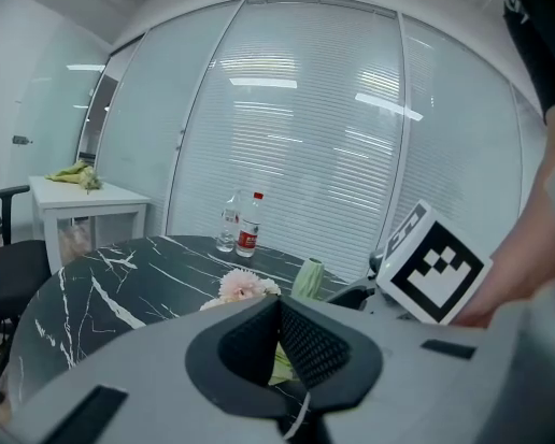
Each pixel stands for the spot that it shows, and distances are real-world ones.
(1) How far do you reckon the spot at pixel (300, 228) is from the spot at pixel (151, 130)?
Solution: The distance is about 1.108 metres.
(2) How far does the camera sit from the spot at pixel (195, 246)?
Solution: It's about 0.528 metres away.
(3) Please determine whether the spot at pixel (232, 227) is closer to the camera than the spot at pixel (282, 183). (Y/N)
Solution: Y
(4) How much distance separates the camera from the spot at pixel (355, 321)?
Solution: 0.067 metres, roughly.
(5) What's the range from the camera to the spot at pixel (151, 130)?
Solution: 0.795 metres, roughly.
(6) How far does the camera sit from the spot at pixel (376, 105)?
Solution: Maybe 0.589 metres.
(7) Range to the spot at pixel (300, 228)?
Solution: Approximately 0.726 metres.
